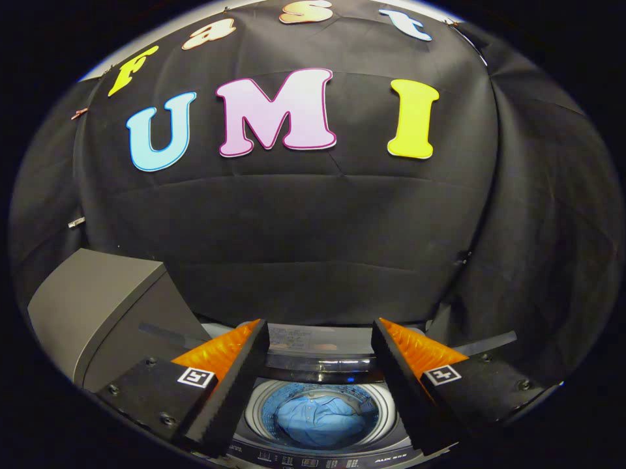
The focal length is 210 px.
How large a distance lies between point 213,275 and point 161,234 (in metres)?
0.268

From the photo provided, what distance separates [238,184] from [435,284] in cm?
80.4

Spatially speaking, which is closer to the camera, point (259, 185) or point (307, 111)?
point (307, 111)

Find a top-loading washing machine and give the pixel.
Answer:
(316, 449)

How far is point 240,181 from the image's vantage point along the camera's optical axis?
545mm

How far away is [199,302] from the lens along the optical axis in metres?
0.758

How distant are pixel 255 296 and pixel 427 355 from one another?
719 mm

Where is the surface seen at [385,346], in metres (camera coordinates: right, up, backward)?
(0.045, -0.082, -0.109)

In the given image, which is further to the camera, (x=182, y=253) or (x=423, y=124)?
(x=182, y=253)

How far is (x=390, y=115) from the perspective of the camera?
0.452 m

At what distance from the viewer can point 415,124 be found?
1.504 feet

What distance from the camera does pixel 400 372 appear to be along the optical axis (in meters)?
0.078

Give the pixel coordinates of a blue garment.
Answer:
[316, 419]

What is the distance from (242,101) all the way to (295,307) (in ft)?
2.633

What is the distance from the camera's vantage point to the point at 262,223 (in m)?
0.598

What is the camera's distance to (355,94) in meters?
0.429

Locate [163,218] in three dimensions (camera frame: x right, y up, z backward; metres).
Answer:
(-0.523, 0.066, -0.593)

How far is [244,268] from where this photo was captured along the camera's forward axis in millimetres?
669
